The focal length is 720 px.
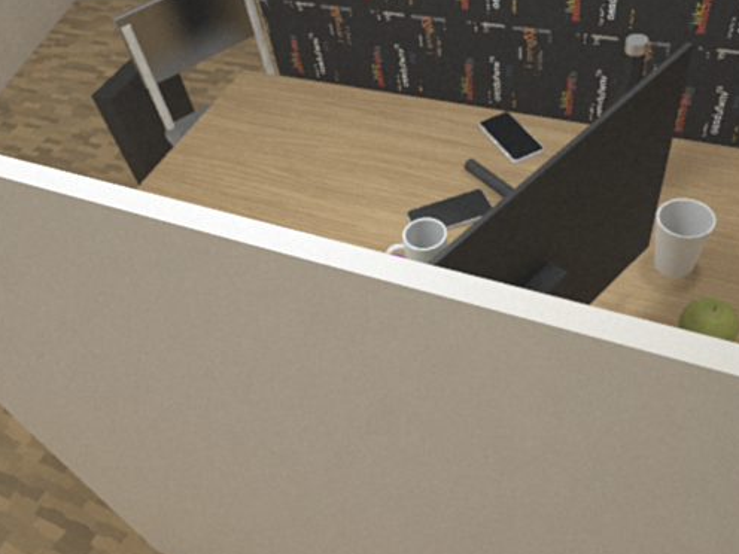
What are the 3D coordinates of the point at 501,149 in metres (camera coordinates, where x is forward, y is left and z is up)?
(1.378, -0.253, 0.244)

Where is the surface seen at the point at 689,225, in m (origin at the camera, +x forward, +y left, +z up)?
(1.119, -0.497, 0.080)

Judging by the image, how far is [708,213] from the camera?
107.7cm

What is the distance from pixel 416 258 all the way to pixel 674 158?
54.3cm

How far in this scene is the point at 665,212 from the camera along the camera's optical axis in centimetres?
110.4

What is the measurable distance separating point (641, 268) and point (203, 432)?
0.73 meters

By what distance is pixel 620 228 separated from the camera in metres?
0.94

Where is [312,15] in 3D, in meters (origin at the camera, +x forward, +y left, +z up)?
(1.672, 0.133, 0.609)

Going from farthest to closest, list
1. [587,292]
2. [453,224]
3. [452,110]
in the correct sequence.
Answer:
[452,110] > [453,224] > [587,292]

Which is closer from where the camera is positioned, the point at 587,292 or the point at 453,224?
the point at 587,292

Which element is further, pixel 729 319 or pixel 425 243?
pixel 425 243

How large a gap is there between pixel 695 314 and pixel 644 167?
0.817 feet

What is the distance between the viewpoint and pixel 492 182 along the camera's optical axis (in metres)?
1.30

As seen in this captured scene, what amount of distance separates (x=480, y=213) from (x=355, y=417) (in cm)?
71.4

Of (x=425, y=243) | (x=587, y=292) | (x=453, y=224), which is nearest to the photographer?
(x=587, y=292)

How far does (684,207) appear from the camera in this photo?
110.3 cm

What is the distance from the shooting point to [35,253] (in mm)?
672

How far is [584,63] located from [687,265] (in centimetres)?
54.8

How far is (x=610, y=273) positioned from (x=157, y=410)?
632mm

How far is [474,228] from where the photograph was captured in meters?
0.68

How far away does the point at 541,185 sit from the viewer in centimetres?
72.2

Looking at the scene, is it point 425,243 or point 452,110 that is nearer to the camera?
point 425,243

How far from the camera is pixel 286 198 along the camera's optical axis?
1.39 meters
